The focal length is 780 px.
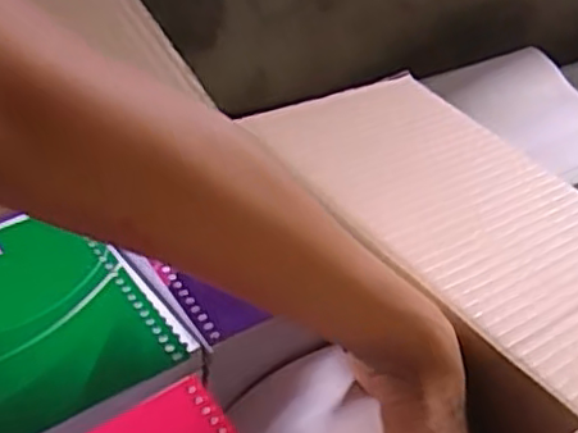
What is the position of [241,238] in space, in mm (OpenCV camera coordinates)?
(-16, 8, 290)

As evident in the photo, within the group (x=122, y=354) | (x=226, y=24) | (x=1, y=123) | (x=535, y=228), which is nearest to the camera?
(x=1, y=123)

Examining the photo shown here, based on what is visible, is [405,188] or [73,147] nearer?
[73,147]

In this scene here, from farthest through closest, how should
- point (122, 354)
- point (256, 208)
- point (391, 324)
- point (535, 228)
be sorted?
point (535, 228) > point (122, 354) > point (391, 324) > point (256, 208)

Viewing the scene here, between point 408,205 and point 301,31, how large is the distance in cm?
62.1

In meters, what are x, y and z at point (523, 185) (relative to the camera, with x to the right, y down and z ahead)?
(0.141, -0.019, 0.460)

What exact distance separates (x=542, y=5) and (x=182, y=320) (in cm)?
88.2

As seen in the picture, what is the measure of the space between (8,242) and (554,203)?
29.4cm

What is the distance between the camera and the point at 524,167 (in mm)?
475

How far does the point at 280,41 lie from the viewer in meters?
1.01

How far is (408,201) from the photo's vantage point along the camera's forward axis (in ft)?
1.41

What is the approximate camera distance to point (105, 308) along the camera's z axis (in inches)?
14.77

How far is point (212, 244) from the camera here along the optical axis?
292 mm

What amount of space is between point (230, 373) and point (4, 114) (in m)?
0.17

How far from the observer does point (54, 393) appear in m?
0.34

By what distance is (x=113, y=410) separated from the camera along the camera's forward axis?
33.0 centimetres

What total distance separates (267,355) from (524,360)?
4.89 inches

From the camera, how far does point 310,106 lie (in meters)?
0.50

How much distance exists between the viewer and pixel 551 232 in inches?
16.54

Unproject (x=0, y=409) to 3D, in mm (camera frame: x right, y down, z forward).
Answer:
(-114, 78, 338)

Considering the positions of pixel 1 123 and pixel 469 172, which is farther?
pixel 469 172

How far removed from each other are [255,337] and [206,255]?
9.0cm

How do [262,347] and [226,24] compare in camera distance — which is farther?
[226,24]
